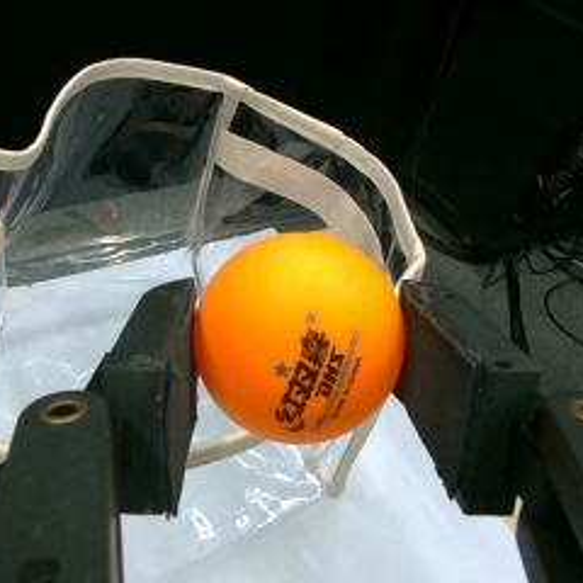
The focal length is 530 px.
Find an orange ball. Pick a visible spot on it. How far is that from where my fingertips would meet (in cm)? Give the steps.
Where the fingertips would meet: pixel (295, 321), depth: about 11.2 cm
Orange ball: pixel (300, 336), depth: about 8.0 cm
Ahead = object depth - fingertip depth = 8.0 - 11.2 = -3.2 cm
Right of the fingertips: about -0.2 cm
Down from the fingertips: about 0.0 cm
Straight-line distance = sqrt(ahead^2 + right^2 + down^2) = sqrt((-3.2)^2 + (-0.2)^2 + 0.0^2) = 3.2 cm
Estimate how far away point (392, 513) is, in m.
0.361
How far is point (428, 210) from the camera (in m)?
1.666
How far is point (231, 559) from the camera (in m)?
0.324
